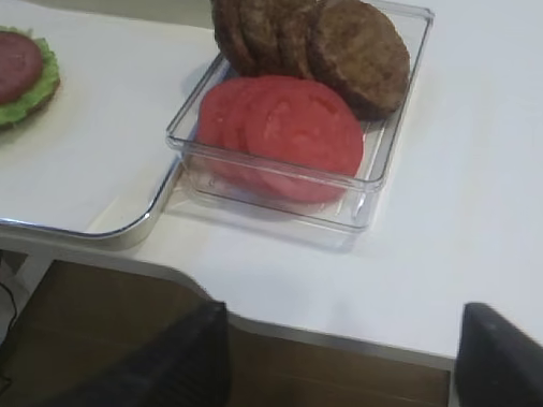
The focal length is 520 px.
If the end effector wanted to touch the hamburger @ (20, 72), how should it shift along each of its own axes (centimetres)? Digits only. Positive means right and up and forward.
-21.9, 3.8, 27.1
